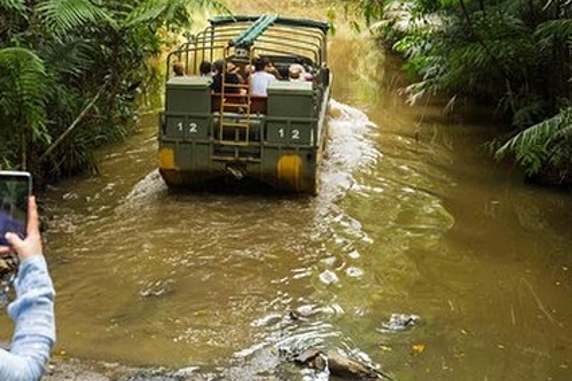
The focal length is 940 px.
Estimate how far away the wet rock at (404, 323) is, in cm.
723.4
